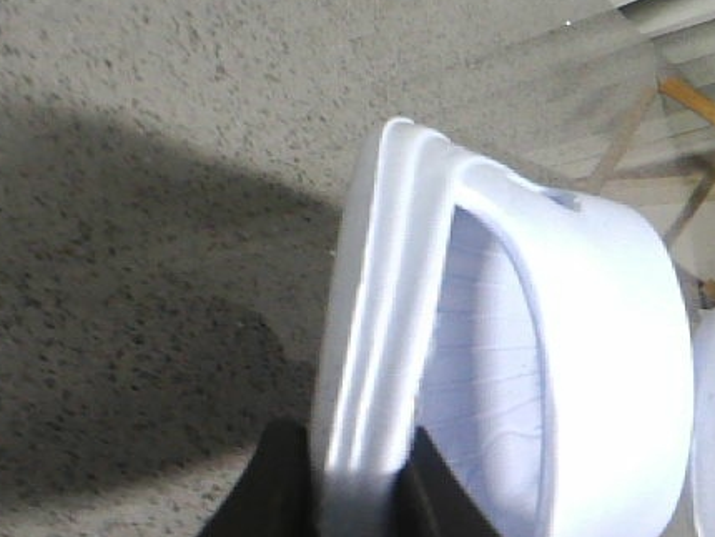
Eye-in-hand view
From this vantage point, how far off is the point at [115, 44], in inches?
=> 10.0 in
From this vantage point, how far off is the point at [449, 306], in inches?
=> 7.0 in
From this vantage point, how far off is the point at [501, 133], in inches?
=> 20.3 in
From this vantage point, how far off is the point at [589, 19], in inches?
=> 28.9 in
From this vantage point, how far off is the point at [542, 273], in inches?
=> 6.5 in
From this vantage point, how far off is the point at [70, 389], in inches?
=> 8.7 in
